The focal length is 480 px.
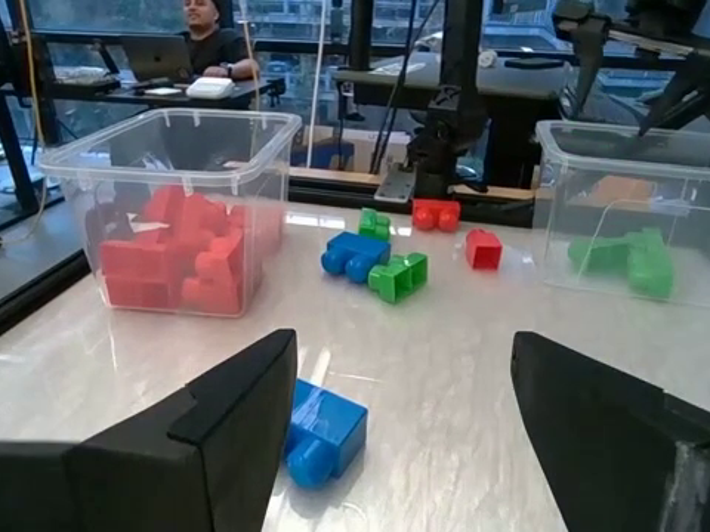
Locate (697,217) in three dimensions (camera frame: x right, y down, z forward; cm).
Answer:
(33.6, -4.7, 47.2)

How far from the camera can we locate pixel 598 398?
0.240ft

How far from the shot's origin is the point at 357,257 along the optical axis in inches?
20.63

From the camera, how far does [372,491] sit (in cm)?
30.2

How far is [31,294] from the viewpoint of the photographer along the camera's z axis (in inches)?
18.19

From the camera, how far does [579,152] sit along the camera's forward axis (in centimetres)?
60.3

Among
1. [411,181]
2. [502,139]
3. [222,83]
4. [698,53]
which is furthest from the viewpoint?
[222,83]

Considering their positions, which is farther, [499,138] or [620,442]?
[499,138]

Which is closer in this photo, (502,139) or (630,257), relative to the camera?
(630,257)

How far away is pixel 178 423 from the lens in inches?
2.51

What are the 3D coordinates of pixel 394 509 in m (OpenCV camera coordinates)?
(0.024, 0.149, 0.291)

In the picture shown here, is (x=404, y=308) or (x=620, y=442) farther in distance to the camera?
(x=404, y=308)

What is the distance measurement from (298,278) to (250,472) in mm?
462

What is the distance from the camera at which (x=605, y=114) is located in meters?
0.866

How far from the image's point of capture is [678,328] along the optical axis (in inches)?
18.79

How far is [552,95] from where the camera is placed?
89.7 centimetres

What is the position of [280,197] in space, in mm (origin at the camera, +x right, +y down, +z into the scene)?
(-87, -80, 558)

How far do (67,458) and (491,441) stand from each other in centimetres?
34.7

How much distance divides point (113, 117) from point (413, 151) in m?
2.687

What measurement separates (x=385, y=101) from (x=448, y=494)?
877 mm

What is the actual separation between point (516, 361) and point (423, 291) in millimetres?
419

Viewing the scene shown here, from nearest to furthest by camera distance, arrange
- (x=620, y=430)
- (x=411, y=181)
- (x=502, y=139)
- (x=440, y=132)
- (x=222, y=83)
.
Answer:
(x=620, y=430), (x=440, y=132), (x=411, y=181), (x=502, y=139), (x=222, y=83)

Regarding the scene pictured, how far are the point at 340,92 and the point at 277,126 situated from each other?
544 millimetres
